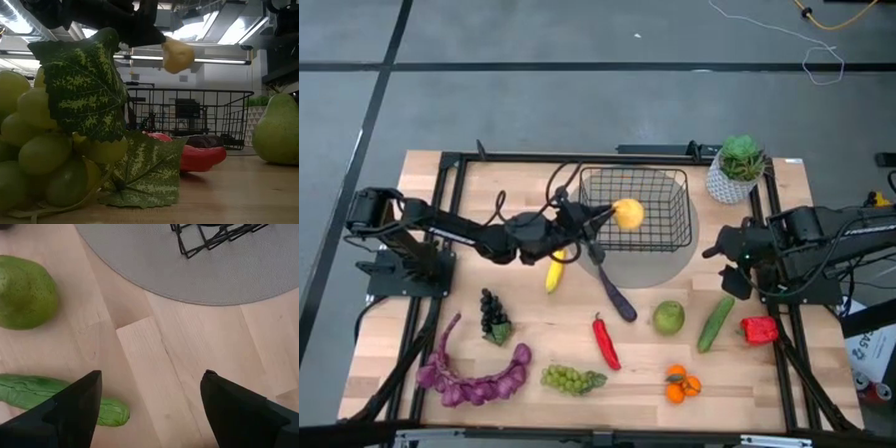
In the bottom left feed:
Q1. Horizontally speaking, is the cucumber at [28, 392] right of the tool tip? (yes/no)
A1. No.

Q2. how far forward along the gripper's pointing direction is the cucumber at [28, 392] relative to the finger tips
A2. About 8.8 cm.

